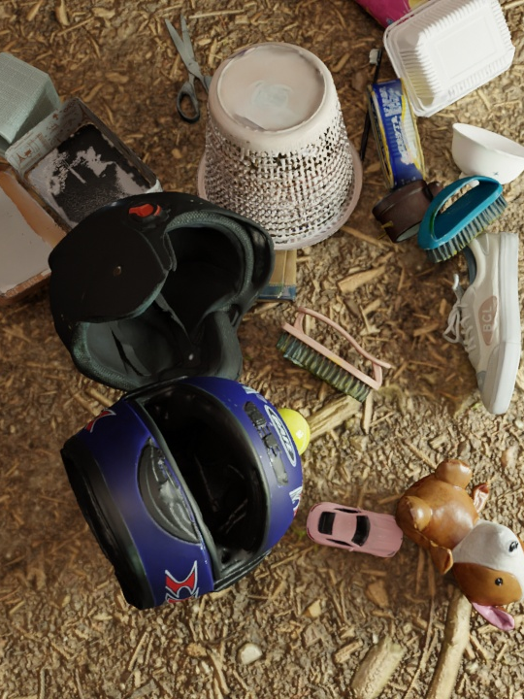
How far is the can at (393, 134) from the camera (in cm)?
120.9
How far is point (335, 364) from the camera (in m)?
1.113
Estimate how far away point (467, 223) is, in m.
1.115
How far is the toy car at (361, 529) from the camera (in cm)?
110.8
